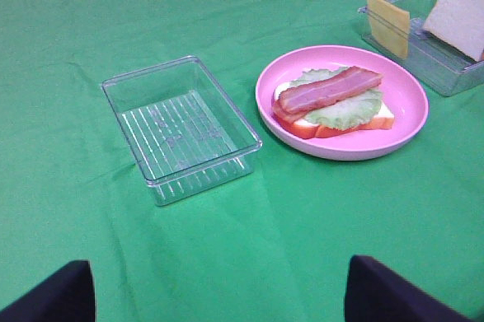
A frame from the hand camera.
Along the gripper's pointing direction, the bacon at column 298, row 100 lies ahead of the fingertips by 40.2 cm.
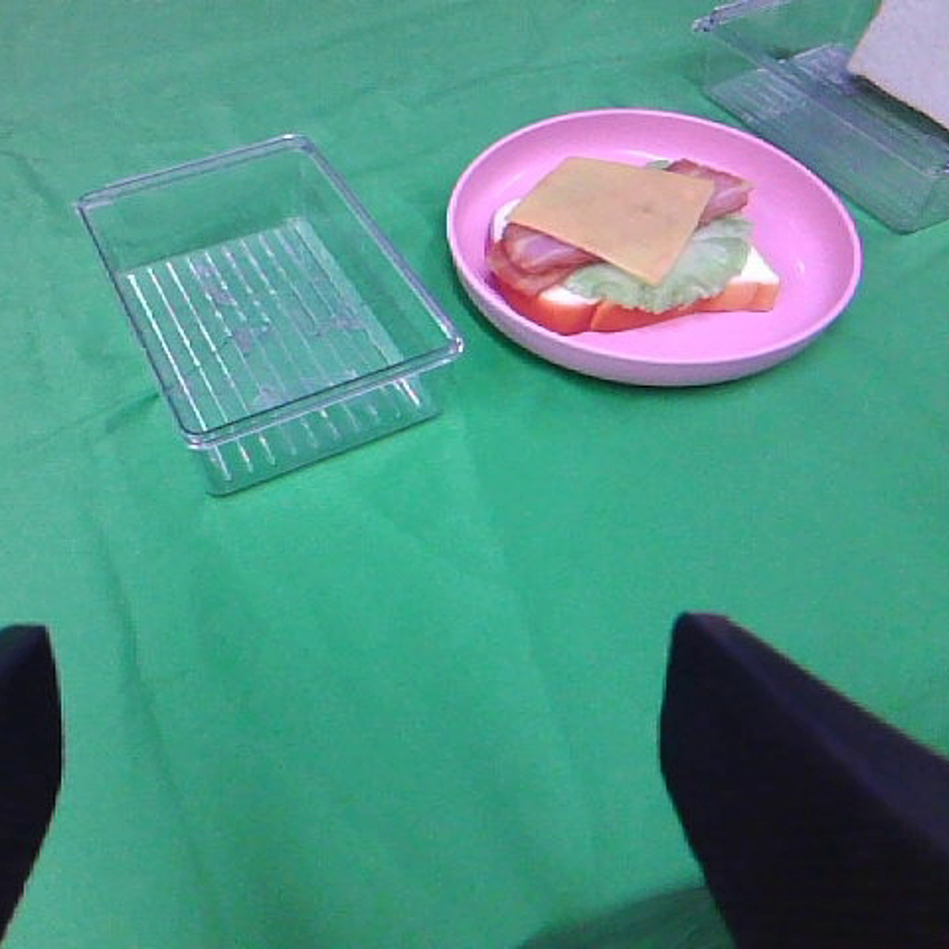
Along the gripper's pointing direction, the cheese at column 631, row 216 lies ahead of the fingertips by 40.7 cm.
